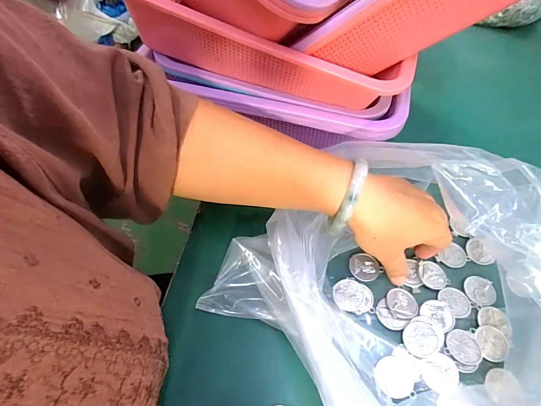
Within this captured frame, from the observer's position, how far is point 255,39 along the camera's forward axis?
0.27 m

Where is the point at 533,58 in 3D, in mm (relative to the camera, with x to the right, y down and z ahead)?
(465, -256, 559)

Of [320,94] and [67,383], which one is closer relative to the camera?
[67,383]

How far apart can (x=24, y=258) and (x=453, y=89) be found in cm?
56.2

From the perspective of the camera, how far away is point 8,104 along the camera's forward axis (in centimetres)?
17.4

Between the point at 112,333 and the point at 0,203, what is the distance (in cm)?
8.3

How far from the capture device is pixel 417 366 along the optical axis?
26.4 centimetres

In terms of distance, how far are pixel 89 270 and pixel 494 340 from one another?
32.2cm

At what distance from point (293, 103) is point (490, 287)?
0.861ft

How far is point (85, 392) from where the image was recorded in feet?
0.53

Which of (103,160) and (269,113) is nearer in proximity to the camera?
(103,160)

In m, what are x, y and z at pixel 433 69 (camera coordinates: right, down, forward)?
(0.262, -0.214, 0.512)

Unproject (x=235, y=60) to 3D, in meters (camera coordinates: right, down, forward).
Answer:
(-0.034, -0.140, 0.322)

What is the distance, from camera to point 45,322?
15.3 centimetres

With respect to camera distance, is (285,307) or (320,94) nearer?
(285,307)

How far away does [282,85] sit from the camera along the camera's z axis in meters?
0.33

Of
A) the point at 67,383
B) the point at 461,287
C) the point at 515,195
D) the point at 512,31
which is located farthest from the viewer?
the point at 512,31

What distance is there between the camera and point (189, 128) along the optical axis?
0.25 metres

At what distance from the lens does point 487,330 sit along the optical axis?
28.3cm

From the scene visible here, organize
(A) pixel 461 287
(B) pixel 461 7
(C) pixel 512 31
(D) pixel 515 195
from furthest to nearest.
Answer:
(C) pixel 512 31 > (A) pixel 461 287 > (B) pixel 461 7 > (D) pixel 515 195

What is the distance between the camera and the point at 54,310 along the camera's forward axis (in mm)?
157

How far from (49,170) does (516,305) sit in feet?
1.30

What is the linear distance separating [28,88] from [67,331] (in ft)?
0.41
